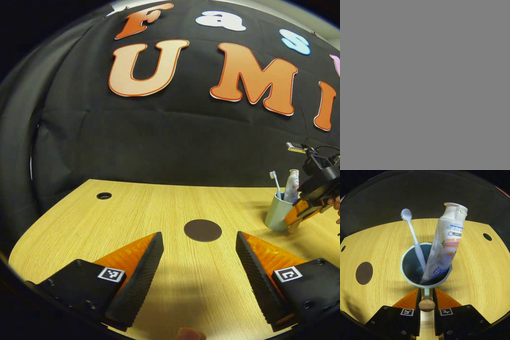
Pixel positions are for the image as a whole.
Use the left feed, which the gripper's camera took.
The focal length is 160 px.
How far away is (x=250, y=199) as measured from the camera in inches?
20.75

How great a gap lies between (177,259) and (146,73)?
0.666m

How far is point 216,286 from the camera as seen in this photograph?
0.182 m

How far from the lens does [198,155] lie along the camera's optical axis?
1.960 feet

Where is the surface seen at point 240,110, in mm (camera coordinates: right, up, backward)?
(262, 266, -500)

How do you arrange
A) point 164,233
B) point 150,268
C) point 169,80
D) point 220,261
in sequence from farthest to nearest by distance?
1. point 169,80
2. point 164,233
3. point 220,261
4. point 150,268

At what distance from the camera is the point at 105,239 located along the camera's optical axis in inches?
11.80

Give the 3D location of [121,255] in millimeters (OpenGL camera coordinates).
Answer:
(-42, -73, -96)

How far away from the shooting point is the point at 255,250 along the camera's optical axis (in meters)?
0.090

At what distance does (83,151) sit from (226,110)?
64.8 centimetres

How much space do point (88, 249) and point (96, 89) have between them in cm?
64.7

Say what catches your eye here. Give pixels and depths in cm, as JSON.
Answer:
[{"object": "light wood desktop", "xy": [142, 212], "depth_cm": 43.7}]

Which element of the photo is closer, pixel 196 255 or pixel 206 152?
pixel 196 255

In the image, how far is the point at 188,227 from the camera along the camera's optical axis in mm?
369

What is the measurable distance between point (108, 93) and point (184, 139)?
39.3 centimetres

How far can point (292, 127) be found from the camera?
19.53 inches

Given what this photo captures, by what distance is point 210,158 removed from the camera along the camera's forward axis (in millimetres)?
601

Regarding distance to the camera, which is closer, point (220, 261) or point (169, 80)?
point (220, 261)
